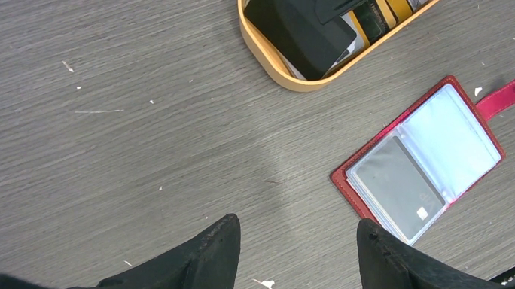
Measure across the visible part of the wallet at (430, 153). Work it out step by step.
Real size ≈ 18.9 cm
Endpoints: (362, 217), (502, 87)
Apparent size = √((502 − 362)² + (217 − 87)²) = 191 px
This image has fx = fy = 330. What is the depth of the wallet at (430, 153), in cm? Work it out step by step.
Distance from the camera = focal length × real size ÷ apparent size = 330 × 18.9 ÷ 191 = 32.7 cm
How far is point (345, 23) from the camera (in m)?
0.239
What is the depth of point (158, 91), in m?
0.271
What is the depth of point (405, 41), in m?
0.307
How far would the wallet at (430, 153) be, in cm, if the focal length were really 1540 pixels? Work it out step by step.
Distance from the camera = focal length × real size ÷ apparent size = 1540 × 18.9 ÷ 191 = 152.4 cm
